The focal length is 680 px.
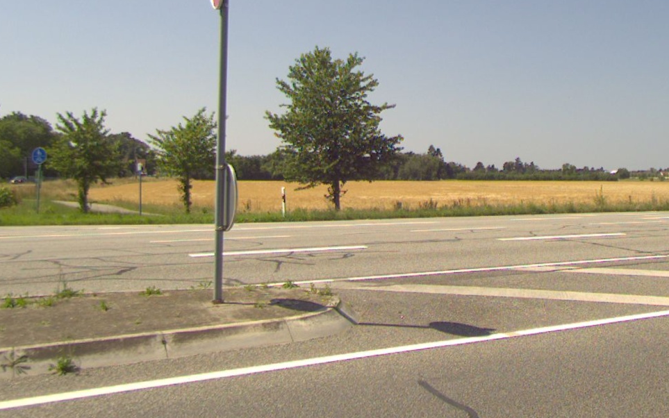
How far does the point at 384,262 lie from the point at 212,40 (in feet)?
14.1

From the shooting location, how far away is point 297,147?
101 feet

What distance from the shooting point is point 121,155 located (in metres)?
39.5

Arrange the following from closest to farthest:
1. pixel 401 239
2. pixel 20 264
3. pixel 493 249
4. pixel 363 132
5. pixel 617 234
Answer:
pixel 20 264 → pixel 493 249 → pixel 401 239 → pixel 617 234 → pixel 363 132

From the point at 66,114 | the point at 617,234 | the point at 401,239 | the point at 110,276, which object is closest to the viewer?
the point at 110,276

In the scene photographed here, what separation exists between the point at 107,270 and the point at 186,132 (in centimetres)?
2559

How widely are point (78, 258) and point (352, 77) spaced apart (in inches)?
909

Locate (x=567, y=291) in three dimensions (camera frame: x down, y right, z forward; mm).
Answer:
(891, 2597, 7463)

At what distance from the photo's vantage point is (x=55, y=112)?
127 feet

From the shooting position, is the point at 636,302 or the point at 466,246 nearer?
the point at 636,302

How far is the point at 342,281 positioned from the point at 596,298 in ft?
9.38

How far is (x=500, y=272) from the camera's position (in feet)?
28.4

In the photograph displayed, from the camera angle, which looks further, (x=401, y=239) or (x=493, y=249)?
(x=401, y=239)

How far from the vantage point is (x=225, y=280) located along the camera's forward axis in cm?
731

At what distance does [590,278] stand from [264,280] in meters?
3.95

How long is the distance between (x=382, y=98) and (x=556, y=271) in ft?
79.1

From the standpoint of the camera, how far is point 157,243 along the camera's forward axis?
38.8ft

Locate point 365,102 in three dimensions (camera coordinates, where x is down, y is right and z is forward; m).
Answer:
(-4.79, 1.46, 31.68)

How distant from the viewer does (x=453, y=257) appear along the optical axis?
33.1ft

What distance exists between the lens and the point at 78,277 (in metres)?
8.44

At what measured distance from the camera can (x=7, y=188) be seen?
165ft

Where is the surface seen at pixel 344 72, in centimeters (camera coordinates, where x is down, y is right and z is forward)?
(-604, 47, 3124)

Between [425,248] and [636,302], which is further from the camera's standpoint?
[425,248]
